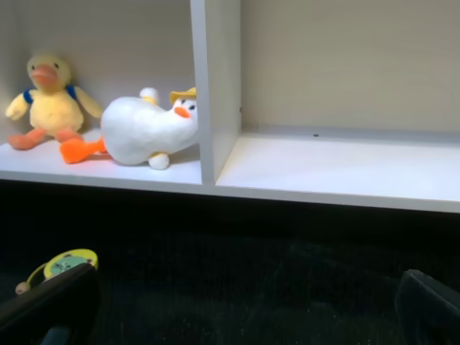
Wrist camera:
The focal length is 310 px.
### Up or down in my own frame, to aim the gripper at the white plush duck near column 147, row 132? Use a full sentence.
In the gripper frame, the vertical direction toward the white plush duck near column 147, row 132 is down.

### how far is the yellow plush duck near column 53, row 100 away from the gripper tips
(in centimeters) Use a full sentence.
The Euclidean distance from the gripper fingertips to the yellow plush duck near column 53, row 100 is 43.2 centimeters.

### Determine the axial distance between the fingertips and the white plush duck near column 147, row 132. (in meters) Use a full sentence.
Only counting the approach direction, the white plush duck near column 147, row 132 is forward of the fingertip plane by 0.242 meters.

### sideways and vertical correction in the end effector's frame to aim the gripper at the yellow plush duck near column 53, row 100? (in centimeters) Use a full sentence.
The in-plane displacement from the gripper axis to the yellow plush duck near column 53, row 100 amounts to 26.8 centimeters left and 3.5 centimeters down.

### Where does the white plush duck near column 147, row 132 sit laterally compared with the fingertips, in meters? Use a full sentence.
Compared with the fingertips, the white plush duck near column 147, row 132 sits off to the side by 0.113 meters left.

